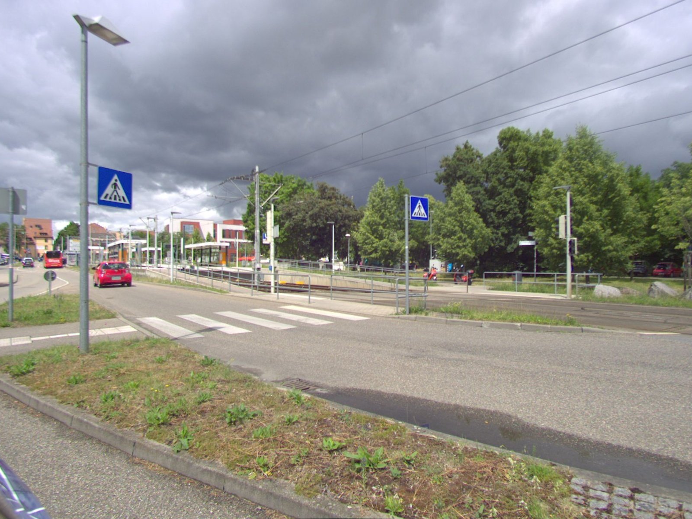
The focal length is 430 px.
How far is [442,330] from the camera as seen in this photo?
883cm

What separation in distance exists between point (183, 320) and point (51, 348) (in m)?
3.85

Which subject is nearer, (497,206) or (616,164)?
(616,164)

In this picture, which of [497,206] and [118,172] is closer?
[118,172]

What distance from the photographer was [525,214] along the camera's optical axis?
36436 mm

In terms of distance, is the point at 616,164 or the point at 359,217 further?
the point at 359,217

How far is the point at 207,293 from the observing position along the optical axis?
19494 mm

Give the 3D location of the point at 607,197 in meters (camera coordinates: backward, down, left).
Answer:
(-25.37, -3.50, -15.29)

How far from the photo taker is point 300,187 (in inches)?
2171

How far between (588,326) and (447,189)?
34.4m

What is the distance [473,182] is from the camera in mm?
36255

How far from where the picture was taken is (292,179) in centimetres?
5619

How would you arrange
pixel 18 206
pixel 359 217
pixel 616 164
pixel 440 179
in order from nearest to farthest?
pixel 18 206, pixel 616 164, pixel 440 179, pixel 359 217

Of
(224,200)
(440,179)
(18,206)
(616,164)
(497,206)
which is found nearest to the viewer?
(18,206)

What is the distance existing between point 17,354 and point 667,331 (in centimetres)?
1175

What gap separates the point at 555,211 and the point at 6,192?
84.2ft

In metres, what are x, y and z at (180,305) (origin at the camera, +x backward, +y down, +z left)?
(-15.19, 1.60, 5.85)

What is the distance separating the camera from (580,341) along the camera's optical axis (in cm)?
749

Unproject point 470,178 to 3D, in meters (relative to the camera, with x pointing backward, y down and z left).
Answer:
(-36.48, -6.64, -10.50)

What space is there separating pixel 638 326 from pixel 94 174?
10.6 meters

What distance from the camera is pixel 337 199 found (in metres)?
46.3

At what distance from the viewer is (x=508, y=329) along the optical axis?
8803mm

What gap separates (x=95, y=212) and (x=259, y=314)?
6.48 meters
